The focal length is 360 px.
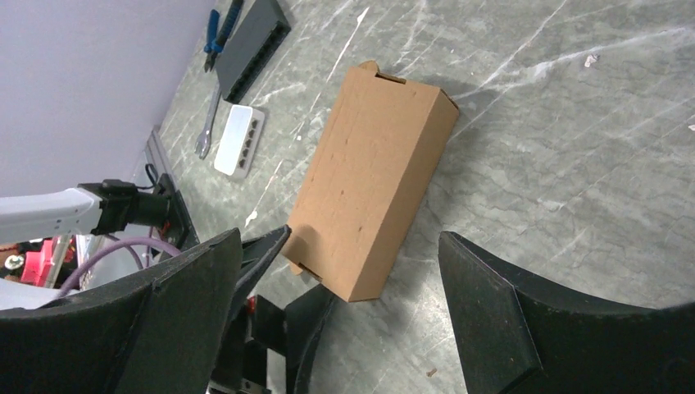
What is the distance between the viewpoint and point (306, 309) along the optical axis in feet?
1.169

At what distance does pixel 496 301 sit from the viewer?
0.089m

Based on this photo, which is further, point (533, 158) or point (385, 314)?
point (385, 314)

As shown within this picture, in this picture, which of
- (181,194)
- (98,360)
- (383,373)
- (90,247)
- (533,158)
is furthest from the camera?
(90,247)

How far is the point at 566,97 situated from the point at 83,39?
0.846 metres

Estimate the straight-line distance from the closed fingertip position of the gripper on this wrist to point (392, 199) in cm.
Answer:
12.9

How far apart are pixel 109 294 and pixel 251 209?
42.8 cm

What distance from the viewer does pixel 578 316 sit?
5.8 cm

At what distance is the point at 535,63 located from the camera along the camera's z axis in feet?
0.887

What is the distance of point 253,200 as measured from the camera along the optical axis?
500 mm

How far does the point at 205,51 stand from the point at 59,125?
370 mm

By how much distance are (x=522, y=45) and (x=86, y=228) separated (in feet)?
2.069

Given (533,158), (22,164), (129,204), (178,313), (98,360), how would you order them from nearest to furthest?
(98,360), (178,313), (533,158), (129,204), (22,164)

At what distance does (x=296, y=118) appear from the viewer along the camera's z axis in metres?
0.471

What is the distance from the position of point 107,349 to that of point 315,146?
1.228 ft

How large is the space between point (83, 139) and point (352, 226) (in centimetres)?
80.0

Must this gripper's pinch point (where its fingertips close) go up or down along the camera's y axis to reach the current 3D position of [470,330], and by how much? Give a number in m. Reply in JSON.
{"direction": "down", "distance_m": 0.023}

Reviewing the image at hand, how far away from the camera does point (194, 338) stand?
0.344 feet

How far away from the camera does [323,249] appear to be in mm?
308

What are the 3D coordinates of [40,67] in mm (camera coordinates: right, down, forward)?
(-606, -246, 681)

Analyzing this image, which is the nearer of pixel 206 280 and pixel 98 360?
pixel 98 360

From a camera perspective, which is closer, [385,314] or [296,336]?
[385,314]

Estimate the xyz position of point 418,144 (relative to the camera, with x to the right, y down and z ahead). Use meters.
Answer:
(0.049, -0.039, 0.269)

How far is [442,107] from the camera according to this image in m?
0.277

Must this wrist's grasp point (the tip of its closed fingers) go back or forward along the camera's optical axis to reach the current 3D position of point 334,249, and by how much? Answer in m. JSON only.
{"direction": "forward", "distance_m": 0.150}

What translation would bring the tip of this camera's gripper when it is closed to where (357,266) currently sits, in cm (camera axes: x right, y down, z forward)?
(0.9, 3.7, 13.2)

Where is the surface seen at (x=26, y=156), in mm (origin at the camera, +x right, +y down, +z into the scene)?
(-698, -83, 751)
